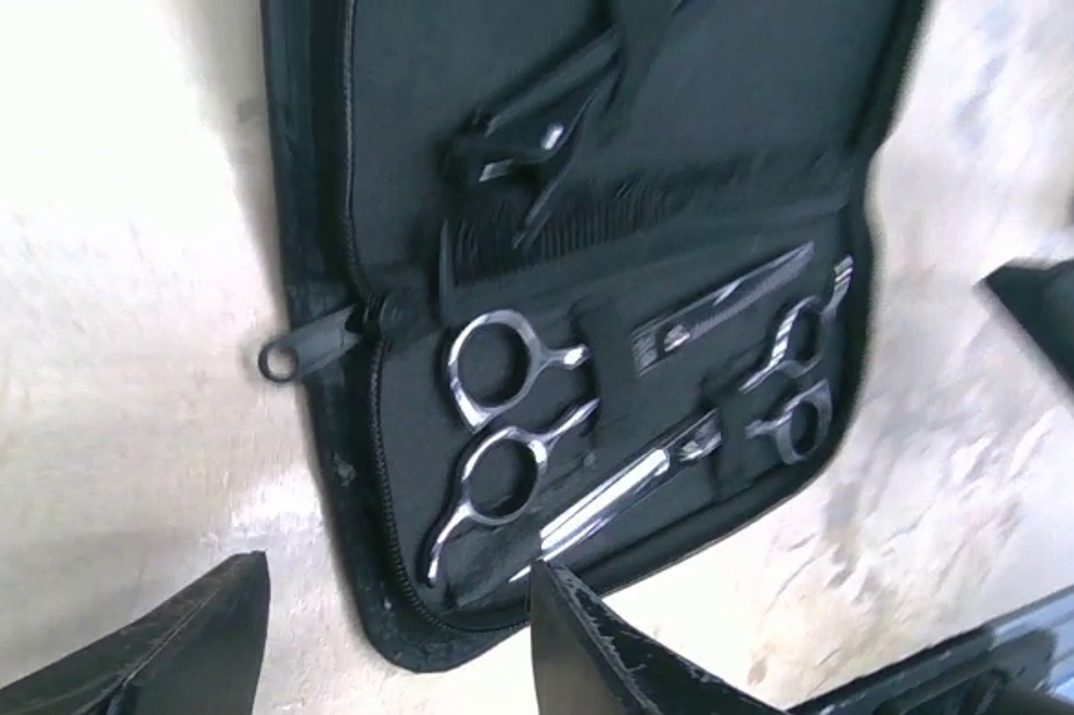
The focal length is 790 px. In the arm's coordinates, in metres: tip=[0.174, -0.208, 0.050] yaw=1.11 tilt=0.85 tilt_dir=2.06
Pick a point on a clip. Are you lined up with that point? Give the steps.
Clip: at (540, 119)
Spot straight below the gripper: (302, 522)
Offset right in the picture ≈ 0.054 m
Offset up in the picture ≈ 0.093 m
Picture right, in the arm's axes = (cos(yaw), sin(yaw)) = (cos(1.11), sin(1.11)) = (0.445, 0.896)
Picture up, in the arm's axes = (-sin(yaw), cos(yaw)) = (-0.896, 0.445)
Move = offset right × picture right + offset up × picture up = 0.054 × (0.445, 0.896) + 0.093 × (-0.896, 0.445) = (-0.059, 0.090) m
New position = tip + move = (0.174, -0.208) + (-0.059, 0.090) = (0.115, -0.118) m
Length of the move = √((-0.059)² + 0.090²) = 0.108 m
Lined up (within 0.02 m)? 0.108 ≥ 0.02, so no
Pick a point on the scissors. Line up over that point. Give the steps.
Scissors: at (502, 480)
Spot straight below the gripper: (302, 522)
Offset right in the picture ≈ 0.052 m
Offset up in the picture ≈ 0.006 m
Picture right, in the arm's axes = (cos(yaw), sin(yaw)) = (cos(1.11), sin(1.11)) = (0.445, 0.896)
Picture up, in the arm's axes = (-sin(yaw), cos(yaw)) = (-0.896, 0.445)
Move = offset right × picture right + offset up × picture up = 0.052 × (0.445, 0.896) + 0.006 × (-0.896, 0.445) = (0.018, 0.049) m
New position = tip + move = (0.174, -0.208) + (0.018, 0.049) = (0.192, -0.159) m
Length of the move = √(0.018² + 0.049²) = 0.052 m
Lined up to begin with (within 0.02 m)? 0.052 ≥ 0.02, so no
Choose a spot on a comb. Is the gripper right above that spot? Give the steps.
Comb: at (602, 216)
Spot straight below the gripper: (302, 522)
Offset right in the picture ≈ 0.078 m
Offset up in the picture ≈ 0.072 m
Picture right, in the arm's axes = (cos(yaw), sin(yaw)) = (cos(1.11), sin(1.11)) = (0.445, 0.896)
Picture up, in the arm's axes = (-sin(yaw), cos(yaw)) = (-0.896, 0.445)
Move = offset right × picture right + offset up × picture up = 0.078 × (0.445, 0.896) + 0.072 × (-0.896, 0.445) = (-0.030, 0.102) m
New position = tip + move = (0.174, -0.208) + (-0.030, 0.102) = (0.144, -0.106) m
Length of the move = √((-0.030)² + 0.102²) = 0.106 m
Lined up (within 0.02 m)? 0.106 ≥ 0.02, so no
